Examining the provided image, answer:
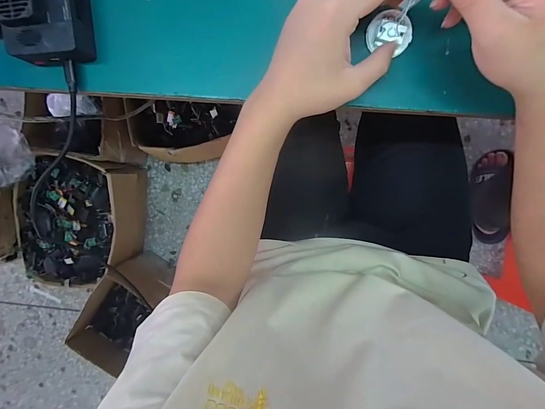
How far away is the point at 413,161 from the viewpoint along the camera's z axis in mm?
475

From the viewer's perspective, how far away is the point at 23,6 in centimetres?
26.7

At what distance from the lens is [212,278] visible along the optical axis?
1.021ft

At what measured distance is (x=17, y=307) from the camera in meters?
1.214

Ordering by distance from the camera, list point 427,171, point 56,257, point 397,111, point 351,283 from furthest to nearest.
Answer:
1. point 56,257
2. point 427,171
3. point 351,283
4. point 397,111

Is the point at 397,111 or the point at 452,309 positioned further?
the point at 452,309

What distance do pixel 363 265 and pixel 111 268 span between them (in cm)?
83.2

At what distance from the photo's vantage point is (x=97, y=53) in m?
0.311

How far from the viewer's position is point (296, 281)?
367 millimetres

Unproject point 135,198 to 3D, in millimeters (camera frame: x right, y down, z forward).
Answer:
(-459, -19, 1007)

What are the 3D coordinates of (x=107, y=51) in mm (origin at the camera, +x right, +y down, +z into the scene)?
(-171, -158, 315)

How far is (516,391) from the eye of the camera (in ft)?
0.678

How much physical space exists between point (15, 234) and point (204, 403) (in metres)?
1.015

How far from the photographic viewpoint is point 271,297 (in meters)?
0.341

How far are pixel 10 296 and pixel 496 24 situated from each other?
64.62 inches

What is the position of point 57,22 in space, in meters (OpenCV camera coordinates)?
(-0.200, -0.168, 0.282)

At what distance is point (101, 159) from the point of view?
2.755 ft

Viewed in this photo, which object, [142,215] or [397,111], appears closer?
[397,111]

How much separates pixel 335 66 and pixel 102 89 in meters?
0.239

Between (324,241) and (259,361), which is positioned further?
(324,241)

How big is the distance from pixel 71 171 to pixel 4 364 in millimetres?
1019

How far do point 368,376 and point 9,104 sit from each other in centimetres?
148.9

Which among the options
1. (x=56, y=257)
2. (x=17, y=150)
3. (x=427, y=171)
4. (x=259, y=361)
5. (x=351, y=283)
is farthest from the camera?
(x=56, y=257)
